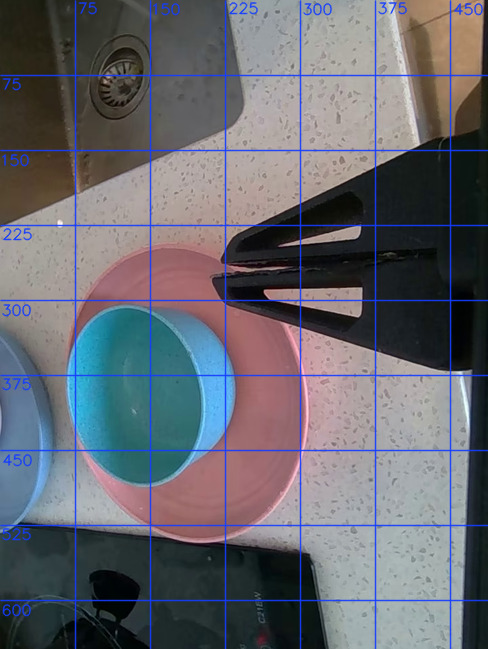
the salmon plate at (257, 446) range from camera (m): 0.239
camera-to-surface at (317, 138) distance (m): 0.233
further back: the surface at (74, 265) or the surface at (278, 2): surface at (74, 265)
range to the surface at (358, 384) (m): 0.228
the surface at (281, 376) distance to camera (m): 0.233
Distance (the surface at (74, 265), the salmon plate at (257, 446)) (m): 0.195
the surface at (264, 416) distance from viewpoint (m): 0.239
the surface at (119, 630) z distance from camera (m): 0.315
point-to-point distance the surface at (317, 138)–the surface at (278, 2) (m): 0.086
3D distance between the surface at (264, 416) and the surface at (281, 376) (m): 0.024
